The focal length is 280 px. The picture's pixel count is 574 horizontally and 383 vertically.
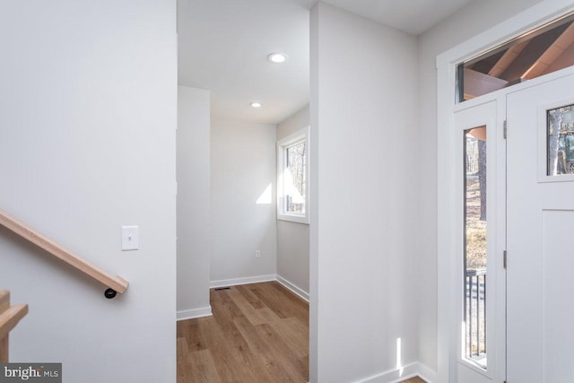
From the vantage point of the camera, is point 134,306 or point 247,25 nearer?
point 134,306

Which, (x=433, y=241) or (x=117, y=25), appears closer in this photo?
(x=117, y=25)

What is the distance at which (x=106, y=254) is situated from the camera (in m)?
1.28

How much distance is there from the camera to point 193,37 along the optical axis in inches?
88.0

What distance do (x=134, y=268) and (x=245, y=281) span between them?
3397mm

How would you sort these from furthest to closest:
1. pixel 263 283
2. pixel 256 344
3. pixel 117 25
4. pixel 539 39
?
pixel 263 283
pixel 256 344
pixel 539 39
pixel 117 25

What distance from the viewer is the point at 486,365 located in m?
1.77

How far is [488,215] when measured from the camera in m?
1.78

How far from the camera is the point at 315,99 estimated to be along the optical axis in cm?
191

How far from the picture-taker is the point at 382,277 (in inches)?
81.8

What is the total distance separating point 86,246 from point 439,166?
7.18 ft

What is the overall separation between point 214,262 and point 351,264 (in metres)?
2.93

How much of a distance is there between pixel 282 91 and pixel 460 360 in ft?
9.77

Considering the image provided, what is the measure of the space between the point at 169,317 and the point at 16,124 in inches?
42.2

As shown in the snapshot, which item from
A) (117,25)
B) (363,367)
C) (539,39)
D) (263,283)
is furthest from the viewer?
(263,283)

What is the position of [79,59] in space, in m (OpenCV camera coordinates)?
(-0.92, -0.59, 1.26)

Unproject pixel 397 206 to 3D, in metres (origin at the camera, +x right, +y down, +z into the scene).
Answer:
(0.84, 0.12, 2.15)

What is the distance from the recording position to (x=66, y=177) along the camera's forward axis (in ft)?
4.06

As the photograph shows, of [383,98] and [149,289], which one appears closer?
[149,289]

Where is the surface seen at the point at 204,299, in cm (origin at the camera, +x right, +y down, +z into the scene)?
(-97, 125, 329)

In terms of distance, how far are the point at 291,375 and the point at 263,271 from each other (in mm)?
2567

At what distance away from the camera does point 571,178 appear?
4.61 ft

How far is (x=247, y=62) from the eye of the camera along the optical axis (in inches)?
104
